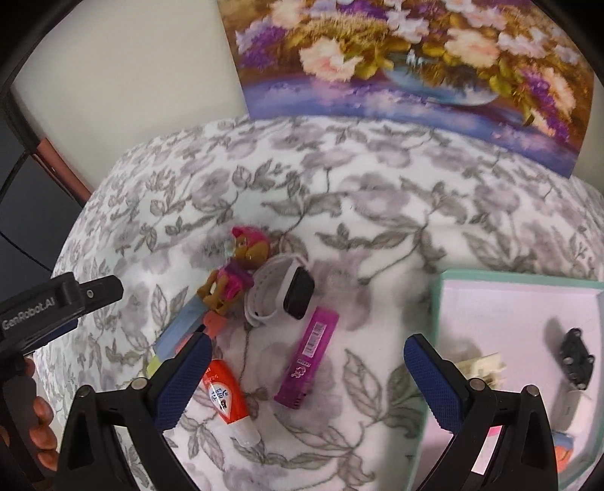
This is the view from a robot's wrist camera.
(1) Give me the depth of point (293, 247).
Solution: ~8.3 in.
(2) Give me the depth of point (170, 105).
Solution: ~14.7 in.
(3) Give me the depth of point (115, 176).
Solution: ~16.5 in.
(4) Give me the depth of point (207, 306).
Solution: ~6.2 in.
